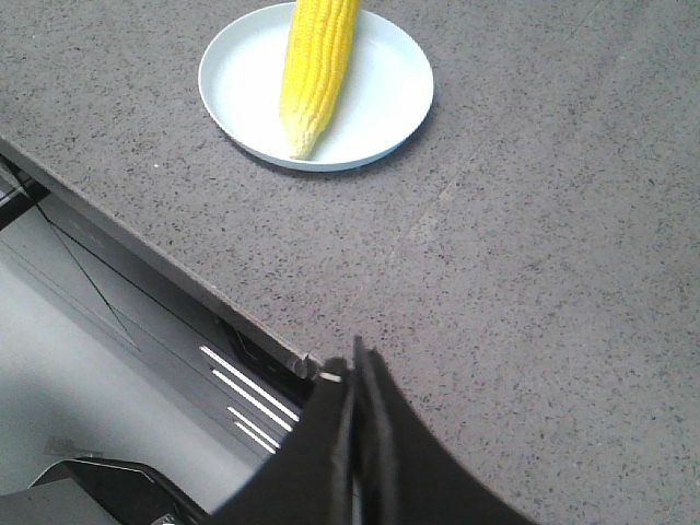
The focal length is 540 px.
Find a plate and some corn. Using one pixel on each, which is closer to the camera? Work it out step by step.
Plate: pixel (385, 98), depth ≈ 44.2 cm
Corn: pixel (319, 44), depth ≈ 39.9 cm
Depths: 39.9 < 44.2
Closer: corn
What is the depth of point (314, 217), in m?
0.380
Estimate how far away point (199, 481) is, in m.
1.076
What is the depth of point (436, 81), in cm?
46.3
